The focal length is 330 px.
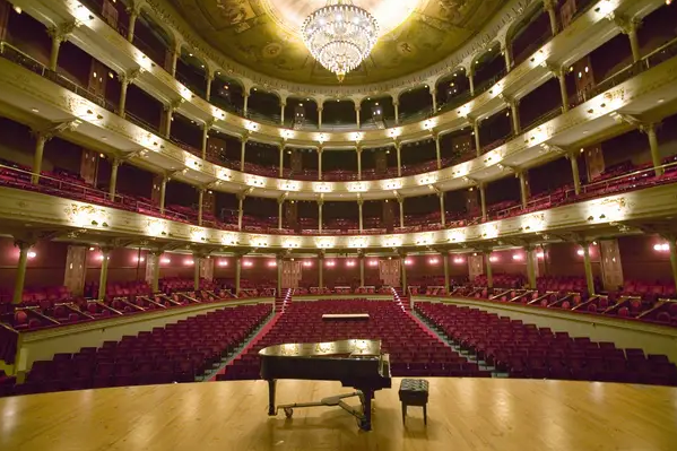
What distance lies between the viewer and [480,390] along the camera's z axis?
5486 mm

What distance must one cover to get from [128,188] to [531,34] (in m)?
22.8

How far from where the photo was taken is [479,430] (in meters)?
4.03

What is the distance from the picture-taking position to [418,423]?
13.8 feet

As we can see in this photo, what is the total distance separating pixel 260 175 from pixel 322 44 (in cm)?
1146

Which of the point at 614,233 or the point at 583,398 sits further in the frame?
the point at 614,233

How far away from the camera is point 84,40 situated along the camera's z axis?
1229 centimetres

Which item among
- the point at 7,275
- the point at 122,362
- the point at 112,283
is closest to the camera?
the point at 122,362

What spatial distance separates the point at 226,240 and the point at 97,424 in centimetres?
1415

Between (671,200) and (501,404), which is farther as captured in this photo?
(671,200)

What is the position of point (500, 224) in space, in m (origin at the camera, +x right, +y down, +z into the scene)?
(7.49, -0.06, 15.47)

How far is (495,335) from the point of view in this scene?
9.61 metres

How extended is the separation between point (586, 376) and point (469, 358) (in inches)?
108

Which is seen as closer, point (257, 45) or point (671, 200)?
point (671, 200)

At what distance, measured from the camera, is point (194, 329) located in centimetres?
1067

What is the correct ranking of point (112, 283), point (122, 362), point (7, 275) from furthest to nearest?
point (112, 283) > point (7, 275) > point (122, 362)

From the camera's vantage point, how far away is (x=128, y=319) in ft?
36.1

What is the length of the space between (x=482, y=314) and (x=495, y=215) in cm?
791

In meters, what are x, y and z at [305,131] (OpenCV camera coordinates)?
(-2.21, -6.29, 21.91)

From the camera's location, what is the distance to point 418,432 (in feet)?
13.0

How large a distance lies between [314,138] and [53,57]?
13.7m

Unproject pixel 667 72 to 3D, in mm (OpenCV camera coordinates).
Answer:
(8835, -4109, 8973)

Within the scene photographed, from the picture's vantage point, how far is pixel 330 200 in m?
23.8
